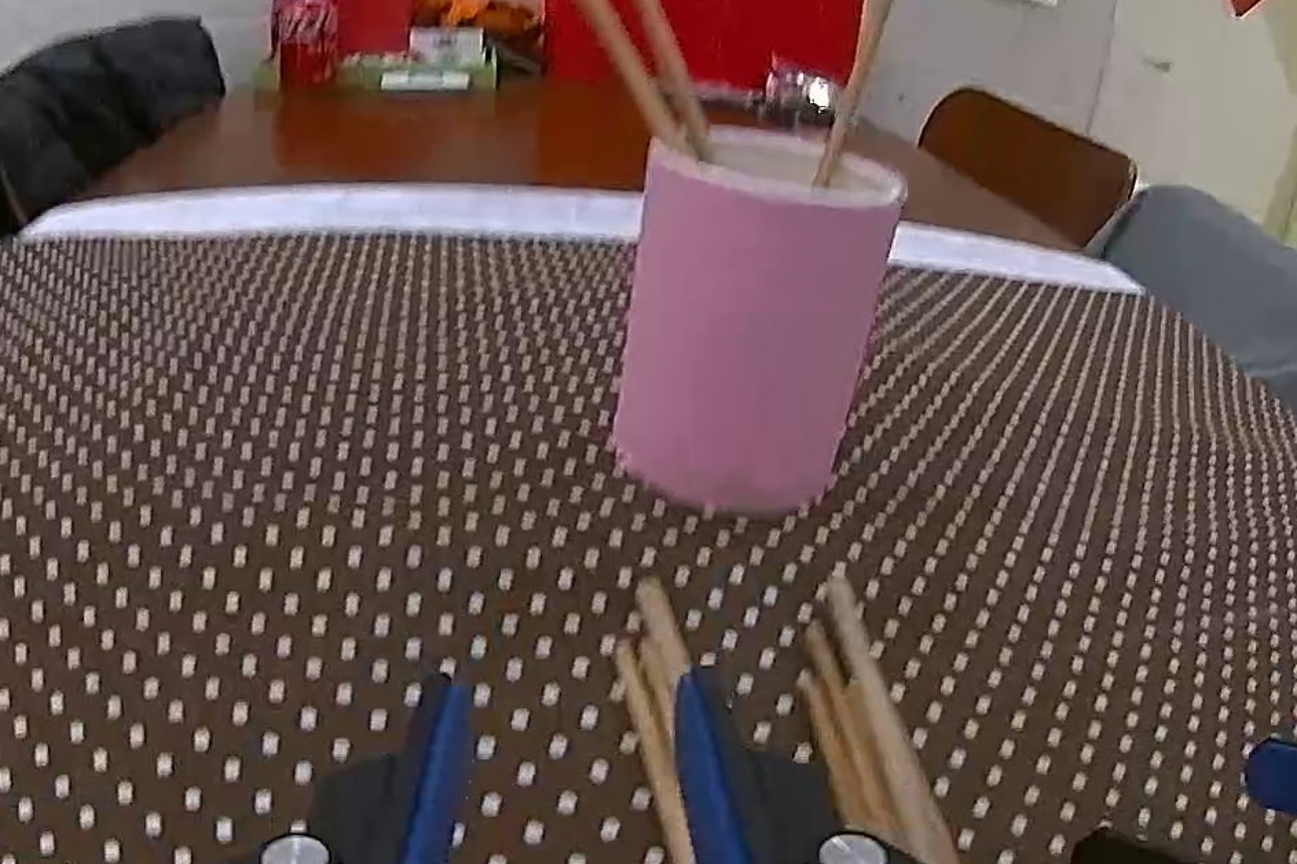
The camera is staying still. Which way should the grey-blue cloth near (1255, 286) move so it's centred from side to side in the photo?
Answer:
Left.
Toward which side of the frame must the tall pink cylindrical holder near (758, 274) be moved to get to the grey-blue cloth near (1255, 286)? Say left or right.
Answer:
Right.
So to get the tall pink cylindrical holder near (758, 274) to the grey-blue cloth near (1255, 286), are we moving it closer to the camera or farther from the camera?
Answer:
Farther.
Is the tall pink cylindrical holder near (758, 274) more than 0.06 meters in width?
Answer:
Yes.
